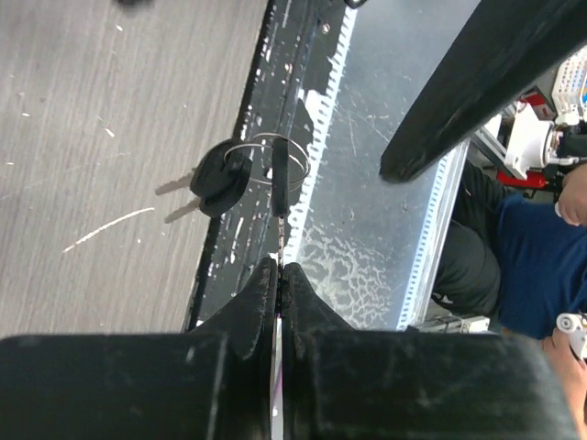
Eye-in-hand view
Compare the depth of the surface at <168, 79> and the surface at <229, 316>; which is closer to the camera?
The surface at <229, 316>.
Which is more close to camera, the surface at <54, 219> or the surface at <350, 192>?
The surface at <54, 219>.
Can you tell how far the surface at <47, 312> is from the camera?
11.6 inches.
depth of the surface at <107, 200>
12.3 inches.
